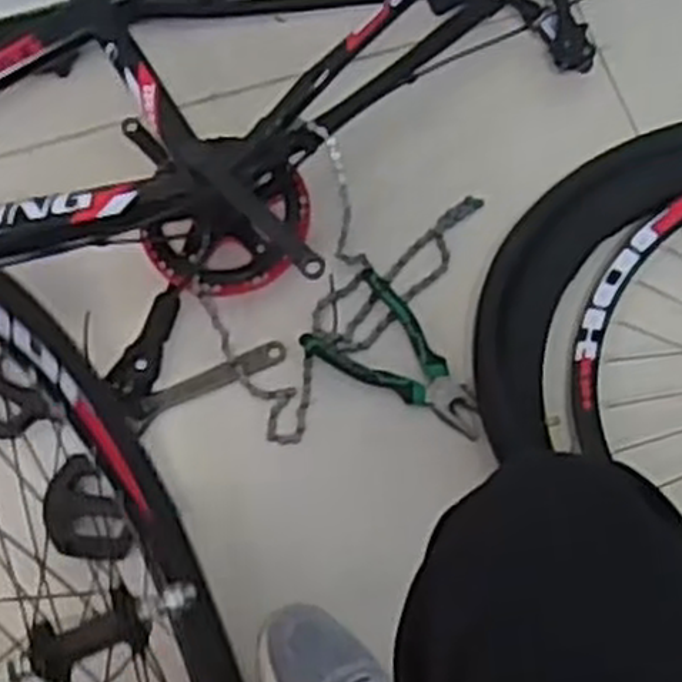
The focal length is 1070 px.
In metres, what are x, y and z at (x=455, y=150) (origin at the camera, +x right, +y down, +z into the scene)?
(0.114, -0.189, 1.060)

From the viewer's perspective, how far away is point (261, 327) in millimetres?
1019

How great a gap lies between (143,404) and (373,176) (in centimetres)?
30.8

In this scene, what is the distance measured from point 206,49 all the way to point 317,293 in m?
0.326

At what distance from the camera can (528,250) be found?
99.4 centimetres

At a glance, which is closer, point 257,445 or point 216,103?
point 257,445

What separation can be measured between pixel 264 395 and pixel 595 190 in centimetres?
36.7

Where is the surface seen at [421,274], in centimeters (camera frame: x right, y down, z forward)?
(7.8, -6.4, 102.9)

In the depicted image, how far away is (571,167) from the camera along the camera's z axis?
3.477 ft

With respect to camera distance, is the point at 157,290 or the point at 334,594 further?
the point at 157,290

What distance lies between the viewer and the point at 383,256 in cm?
103.5

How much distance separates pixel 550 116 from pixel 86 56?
1.585 ft

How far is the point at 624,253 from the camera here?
0.994 meters

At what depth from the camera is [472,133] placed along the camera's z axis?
1.066 m

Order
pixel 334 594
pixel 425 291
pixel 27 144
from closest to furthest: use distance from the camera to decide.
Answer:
pixel 334 594 → pixel 425 291 → pixel 27 144

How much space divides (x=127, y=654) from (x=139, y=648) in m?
0.014

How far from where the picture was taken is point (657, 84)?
1.080m

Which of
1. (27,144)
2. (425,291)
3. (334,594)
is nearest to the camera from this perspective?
(334,594)

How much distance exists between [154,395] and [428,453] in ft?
0.847

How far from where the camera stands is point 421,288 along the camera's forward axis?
3.362ft

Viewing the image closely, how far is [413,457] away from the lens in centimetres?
96.3

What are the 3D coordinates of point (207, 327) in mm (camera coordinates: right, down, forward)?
(-126, -13, 1019)
